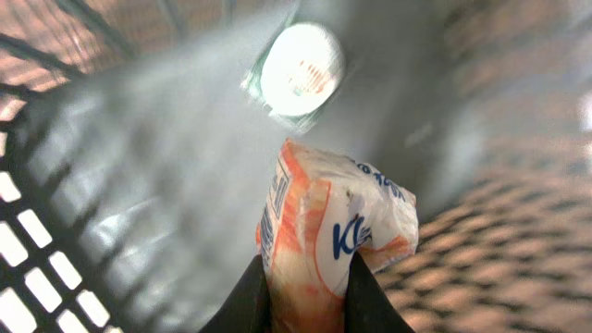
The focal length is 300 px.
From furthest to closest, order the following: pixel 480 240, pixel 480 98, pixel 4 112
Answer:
pixel 480 98 → pixel 480 240 → pixel 4 112

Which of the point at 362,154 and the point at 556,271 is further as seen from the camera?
the point at 362,154

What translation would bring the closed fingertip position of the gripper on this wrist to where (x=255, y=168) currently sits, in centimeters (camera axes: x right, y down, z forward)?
(-3.5, -3.2, 15.9)

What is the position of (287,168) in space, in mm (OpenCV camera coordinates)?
(-3, 0, 86)

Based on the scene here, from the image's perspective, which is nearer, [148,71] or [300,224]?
[300,224]

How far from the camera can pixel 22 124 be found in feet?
0.671

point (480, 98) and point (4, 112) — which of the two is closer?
point (4, 112)

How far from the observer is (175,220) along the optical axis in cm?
24.9

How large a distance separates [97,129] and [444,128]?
300 millimetres

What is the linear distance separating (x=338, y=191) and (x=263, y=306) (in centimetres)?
3.3

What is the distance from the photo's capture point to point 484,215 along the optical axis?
0.266 meters

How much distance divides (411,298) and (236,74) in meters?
0.217

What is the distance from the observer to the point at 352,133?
0.269 meters

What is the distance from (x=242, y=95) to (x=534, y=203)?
0.254 m

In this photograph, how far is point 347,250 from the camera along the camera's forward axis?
2.97 inches

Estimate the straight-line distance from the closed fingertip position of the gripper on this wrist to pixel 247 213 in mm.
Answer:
170

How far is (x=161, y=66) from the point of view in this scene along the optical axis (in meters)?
0.222

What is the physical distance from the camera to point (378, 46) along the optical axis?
0.854 feet

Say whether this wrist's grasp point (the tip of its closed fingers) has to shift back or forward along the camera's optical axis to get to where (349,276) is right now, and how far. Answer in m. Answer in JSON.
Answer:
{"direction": "back", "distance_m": 0.019}

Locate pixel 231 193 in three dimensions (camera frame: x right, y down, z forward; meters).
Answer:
(-0.056, 0.023, 0.255)

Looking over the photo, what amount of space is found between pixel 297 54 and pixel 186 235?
173 mm

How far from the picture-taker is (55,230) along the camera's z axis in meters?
0.217

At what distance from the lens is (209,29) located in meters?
0.213

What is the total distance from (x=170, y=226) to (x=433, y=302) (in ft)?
0.691

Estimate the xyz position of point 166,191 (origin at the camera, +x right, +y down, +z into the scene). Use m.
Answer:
(-0.107, 0.020, 0.244)

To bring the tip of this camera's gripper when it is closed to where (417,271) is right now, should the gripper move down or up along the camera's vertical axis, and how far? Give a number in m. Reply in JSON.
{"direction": "down", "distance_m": 0.051}

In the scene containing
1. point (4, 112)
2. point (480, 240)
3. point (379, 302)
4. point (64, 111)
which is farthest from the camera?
point (480, 240)
